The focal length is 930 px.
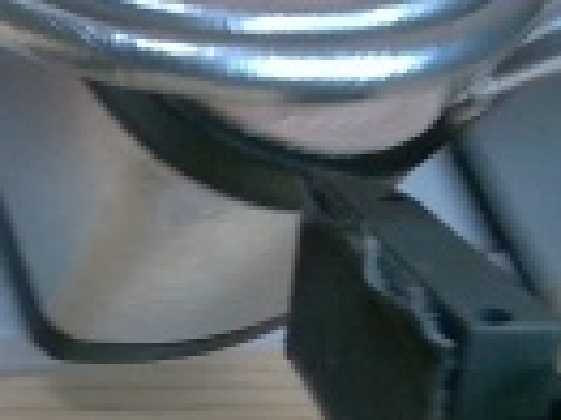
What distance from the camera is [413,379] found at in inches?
3.29

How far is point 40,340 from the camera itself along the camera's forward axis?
0.141 metres

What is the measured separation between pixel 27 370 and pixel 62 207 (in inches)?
1.40

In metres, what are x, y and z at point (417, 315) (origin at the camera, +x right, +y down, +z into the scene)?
(0.011, 0.009, 0.083)

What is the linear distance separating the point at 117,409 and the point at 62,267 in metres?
0.033

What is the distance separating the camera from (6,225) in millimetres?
143

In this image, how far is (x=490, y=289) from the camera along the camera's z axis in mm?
86

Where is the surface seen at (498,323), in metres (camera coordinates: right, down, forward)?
(0.017, 0.009, 0.081)

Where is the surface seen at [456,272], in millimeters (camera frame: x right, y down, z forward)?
(15, 6, 87)

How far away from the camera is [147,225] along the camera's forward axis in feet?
0.391

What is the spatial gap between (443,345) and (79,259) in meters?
0.063

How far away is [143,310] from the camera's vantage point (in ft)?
0.438

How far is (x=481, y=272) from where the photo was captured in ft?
0.289

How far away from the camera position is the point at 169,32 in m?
0.081

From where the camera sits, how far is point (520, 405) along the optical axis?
3.22 inches
